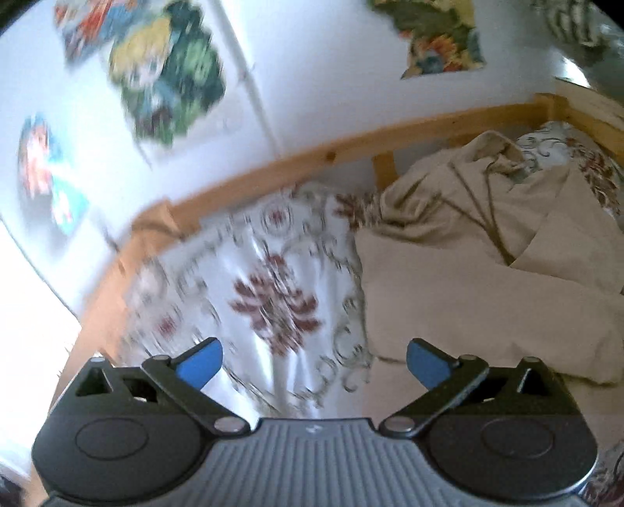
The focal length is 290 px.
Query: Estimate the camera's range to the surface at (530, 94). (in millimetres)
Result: Close to 510mm.
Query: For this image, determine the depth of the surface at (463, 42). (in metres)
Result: Somewhere near 0.451m.
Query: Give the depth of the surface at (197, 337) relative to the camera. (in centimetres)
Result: That's 41.1cm.
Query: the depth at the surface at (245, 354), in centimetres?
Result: That's 40.6cm.
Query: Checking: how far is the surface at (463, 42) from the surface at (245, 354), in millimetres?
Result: ~795mm
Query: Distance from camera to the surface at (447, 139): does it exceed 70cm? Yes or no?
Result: No
